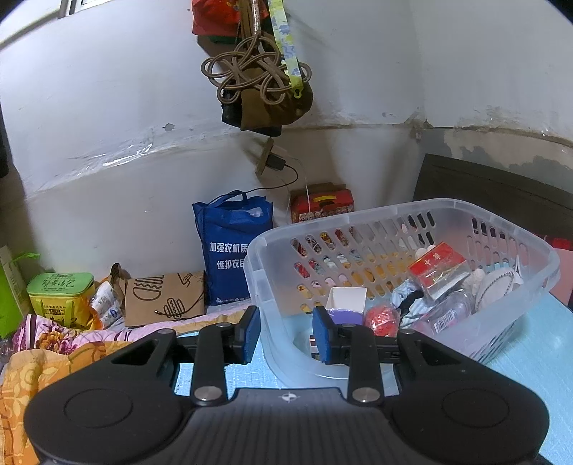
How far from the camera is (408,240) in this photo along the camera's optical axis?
0.31m

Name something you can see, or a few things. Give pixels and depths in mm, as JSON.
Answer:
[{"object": "basket", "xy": [501, 225], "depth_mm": 237}]

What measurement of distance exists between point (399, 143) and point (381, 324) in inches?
46.10

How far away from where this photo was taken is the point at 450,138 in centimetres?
103.4

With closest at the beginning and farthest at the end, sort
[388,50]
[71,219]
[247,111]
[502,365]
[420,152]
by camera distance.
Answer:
[502,365]
[247,111]
[71,219]
[388,50]
[420,152]

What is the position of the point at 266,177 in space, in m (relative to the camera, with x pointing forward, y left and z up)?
(0.965, 0.074, 0.284)

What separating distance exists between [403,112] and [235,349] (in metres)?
1.36

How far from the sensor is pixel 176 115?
76.6 centimetres

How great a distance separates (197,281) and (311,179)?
59.4 cm

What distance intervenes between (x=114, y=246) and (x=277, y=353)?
0.94m

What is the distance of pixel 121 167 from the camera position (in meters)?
0.75

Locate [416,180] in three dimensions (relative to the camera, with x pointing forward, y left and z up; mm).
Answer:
(1254, -683, 390)

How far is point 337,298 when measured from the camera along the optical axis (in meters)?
0.26

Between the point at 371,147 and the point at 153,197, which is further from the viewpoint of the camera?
the point at 371,147

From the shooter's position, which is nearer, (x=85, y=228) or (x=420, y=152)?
(x=85, y=228)

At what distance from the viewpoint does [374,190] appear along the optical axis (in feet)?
3.88

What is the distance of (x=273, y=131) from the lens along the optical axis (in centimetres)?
82.0

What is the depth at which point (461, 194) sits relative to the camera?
3.258ft
